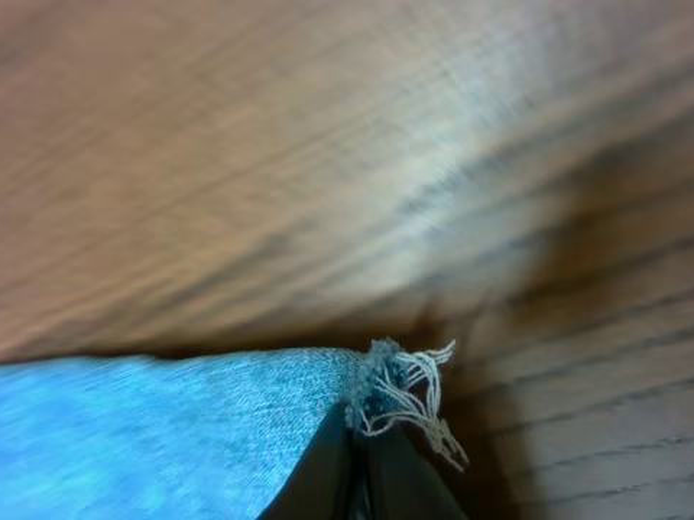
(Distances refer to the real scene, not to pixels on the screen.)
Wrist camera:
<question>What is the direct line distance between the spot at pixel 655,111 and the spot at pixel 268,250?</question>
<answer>Straight line: 3.8 in.</answer>
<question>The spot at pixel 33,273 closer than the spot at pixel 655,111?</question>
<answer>No</answer>
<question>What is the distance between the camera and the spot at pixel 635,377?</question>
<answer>4.0 in.</answer>
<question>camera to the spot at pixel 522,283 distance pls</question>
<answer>Maybe 4.2 in.</answer>
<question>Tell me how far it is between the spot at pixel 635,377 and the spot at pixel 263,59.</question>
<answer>Roughly 4.6 in.</answer>
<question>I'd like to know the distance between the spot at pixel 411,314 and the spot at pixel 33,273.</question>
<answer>Best guess: 5.2 in.</answer>
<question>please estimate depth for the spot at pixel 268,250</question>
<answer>Its depth is about 5.1 in.</answer>
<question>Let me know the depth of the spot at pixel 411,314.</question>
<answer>It's 4.6 in away.</answer>
